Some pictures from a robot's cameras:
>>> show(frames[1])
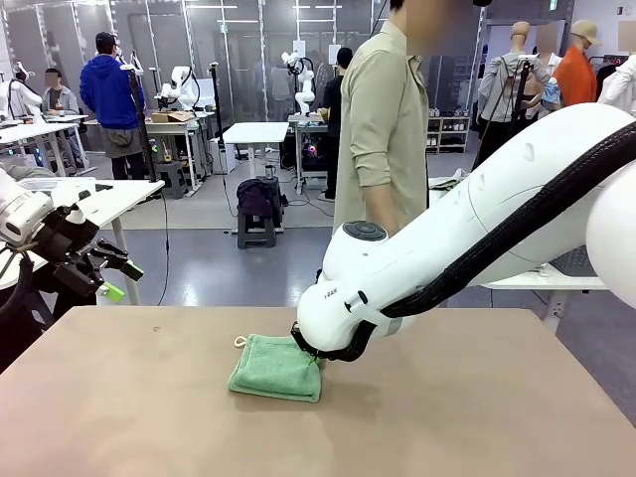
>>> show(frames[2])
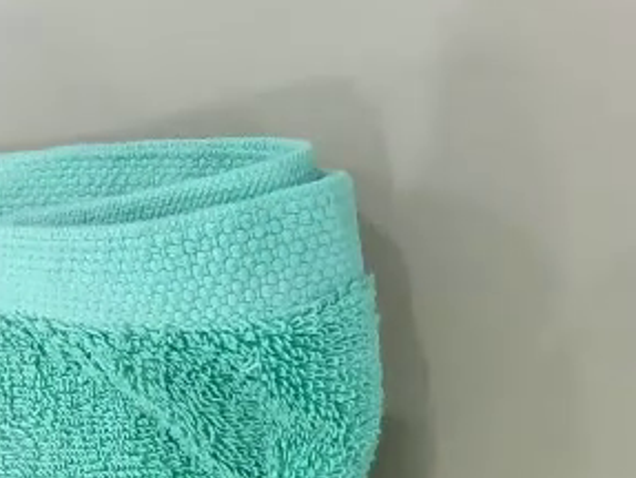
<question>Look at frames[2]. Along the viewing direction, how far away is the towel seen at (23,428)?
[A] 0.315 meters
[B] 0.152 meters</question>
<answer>B</answer>
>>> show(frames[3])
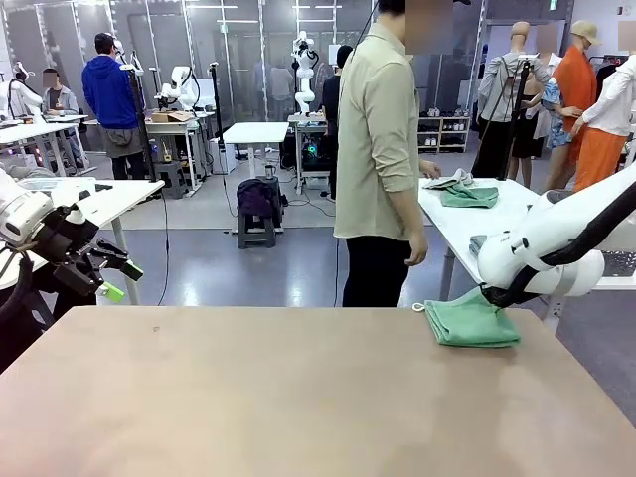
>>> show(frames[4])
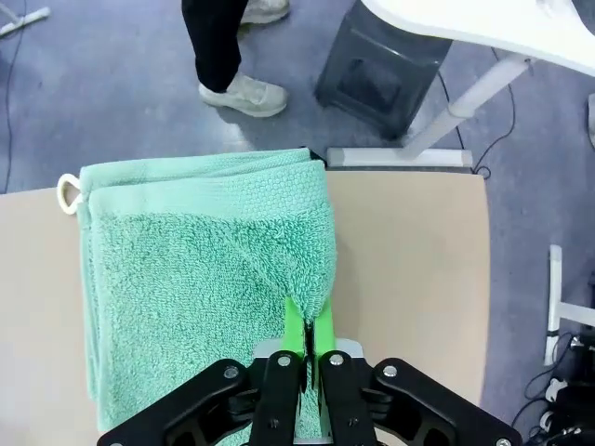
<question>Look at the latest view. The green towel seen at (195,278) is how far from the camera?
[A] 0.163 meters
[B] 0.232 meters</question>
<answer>A</answer>
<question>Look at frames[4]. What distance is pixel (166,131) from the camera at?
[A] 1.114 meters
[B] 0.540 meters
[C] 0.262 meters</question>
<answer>A</answer>
